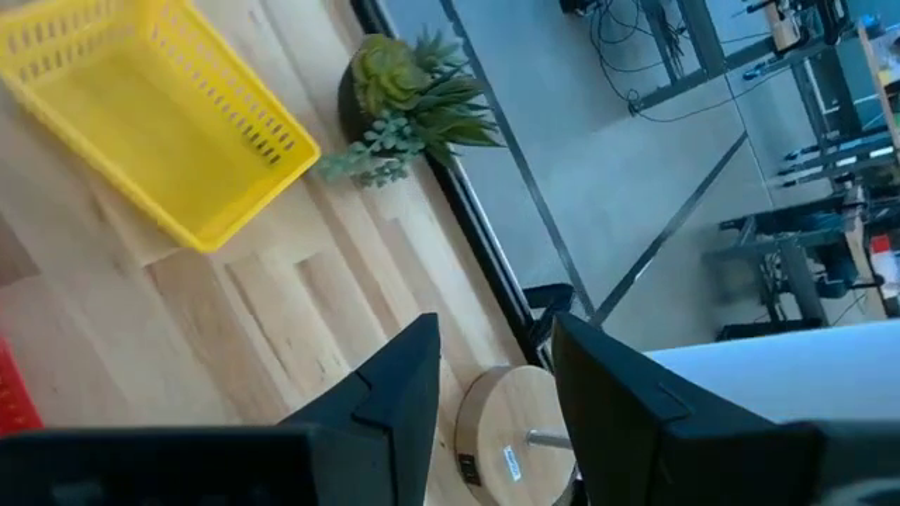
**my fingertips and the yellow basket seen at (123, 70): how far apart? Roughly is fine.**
Approx. 35 centimeters

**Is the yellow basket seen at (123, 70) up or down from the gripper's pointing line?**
Up

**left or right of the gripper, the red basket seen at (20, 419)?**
Left

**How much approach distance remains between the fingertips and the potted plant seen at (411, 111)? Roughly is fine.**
Approx. 31 centimeters

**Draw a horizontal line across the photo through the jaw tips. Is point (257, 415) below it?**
Yes

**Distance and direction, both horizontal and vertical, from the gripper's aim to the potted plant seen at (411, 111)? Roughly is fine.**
Left: 5 centimeters, up: 3 centimeters

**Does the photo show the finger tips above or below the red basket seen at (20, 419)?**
Above

